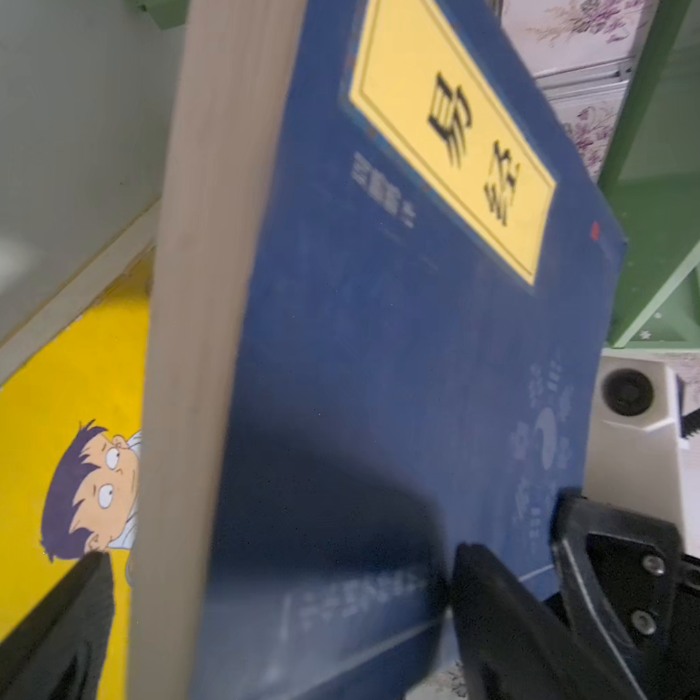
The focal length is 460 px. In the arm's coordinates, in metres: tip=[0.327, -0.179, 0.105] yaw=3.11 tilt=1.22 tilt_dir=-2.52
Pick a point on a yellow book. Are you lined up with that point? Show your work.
Yellow book: pixel (22, 497)
Spot straight below the gripper: (282, 575)
Gap right in the image ≈ 0.005 m (measured in the arm's xy plane; from this camera angle, the point appears left of the landing spot)
Gap up in the image ≈ 0.006 m
Image right, in the arm's axes = (cos(yaw), sin(yaw)) = (cos(3.11), sin(3.11)) = (-1.000, 0.032)
Image up, in the arm's axes = (-sin(yaw), cos(yaw)) = (-0.032, -1.000)
Move = gap right × image right + gap up × image up = 0.005 × (-1.000, 0.032) + 0.006 × (-0.032, -1.000) = (-0.005, -0.006) m
Target = tip + move = (0.327, -0.179) + (-0.005, -0.006) = (0.322, -0.185) m
Distance to move = √((-0.005)² + (-0.006)²) = 0.008 m
Lined up (within 0.02 m)? 0.008 < 0.02, so yes
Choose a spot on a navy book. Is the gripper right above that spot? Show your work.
Navy book: pixel (430, 288)
Spot straight below the gripper: (282, 575)
Gap right in the image ≈ 0.003 m
Gap up in the image ≈ 0.053 m
Image right, in the arm's axes = (cos(yaw), sin(yaw)) = (cos(3.11), sin(3.11)) = (-1.000, 0.032)
Image up, in the arm's axes = (-sin(yaw), cos(yaw)) = (-0.032, -1.000)
Move = gap right × image right + gap up × image up = 0.003 × (-1.000, 0.032) + 0.053 × (-0.032, -1.000) = (-0.005, -0.053) m
Target = tip + move = (0.327, -0.179) + (-0.005, -0.053) = (0.322, -0.232) m
Distance to move = √((-0.005)² + (-0.053)²) = 0.053 m
Lined up (within 0.02 m)? 0.053 ≥ 0.02, so no
